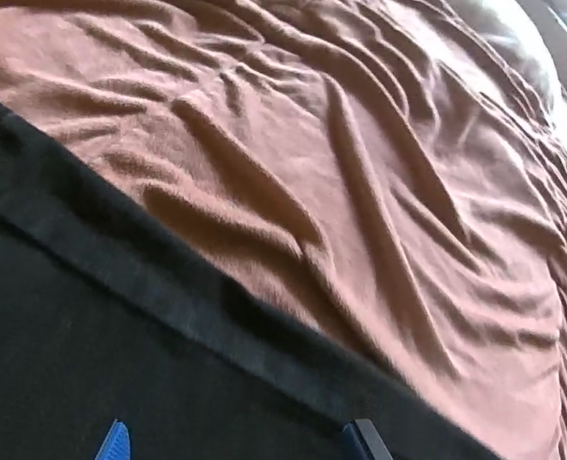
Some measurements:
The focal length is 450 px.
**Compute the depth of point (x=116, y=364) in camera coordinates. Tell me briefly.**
The estimated depth of point (x=116, y=364) from the camera is 14.7 cm.

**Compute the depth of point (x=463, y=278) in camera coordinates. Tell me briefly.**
The estimated depth of point (x=463, y=278) from the camera is 31.6 cm.

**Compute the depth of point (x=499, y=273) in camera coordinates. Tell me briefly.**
The estimated depth of point (x=499, y=273) from the camera is 35.9 cm.

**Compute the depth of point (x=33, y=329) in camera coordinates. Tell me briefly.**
The estimated depth of point (x=33, y=329) from the camera is 13.7 cm.

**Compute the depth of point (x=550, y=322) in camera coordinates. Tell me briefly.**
The estimated depth of point (x=550, y=322) from the camera is 37.0 cm.

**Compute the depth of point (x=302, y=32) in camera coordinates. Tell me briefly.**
The estimated depth of point (x=302, y=32) from the camera is 37.6 cm.

